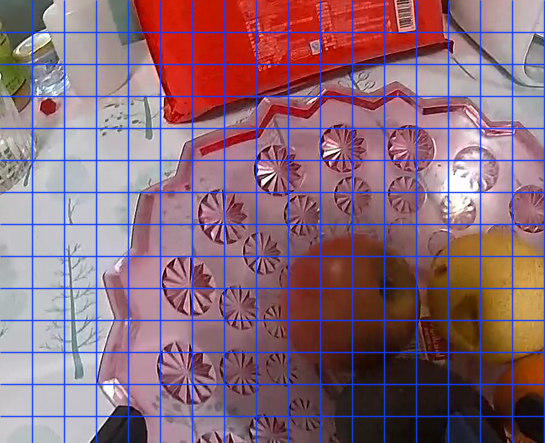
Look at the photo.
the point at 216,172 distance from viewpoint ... 21.5cm
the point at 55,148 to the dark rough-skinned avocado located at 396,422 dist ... 34.5cm
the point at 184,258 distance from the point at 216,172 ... 5.0cm
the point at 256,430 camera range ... 16.3cm
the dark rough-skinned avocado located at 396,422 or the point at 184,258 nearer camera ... the dark rough-skinned avocado located at 396,422
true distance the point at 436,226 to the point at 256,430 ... 16.3cm
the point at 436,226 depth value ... 24.1cm
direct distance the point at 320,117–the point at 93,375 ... 20.0cm
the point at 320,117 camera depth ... 23.6cm
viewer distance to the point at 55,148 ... 33.1cm
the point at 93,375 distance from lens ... 20.9cm
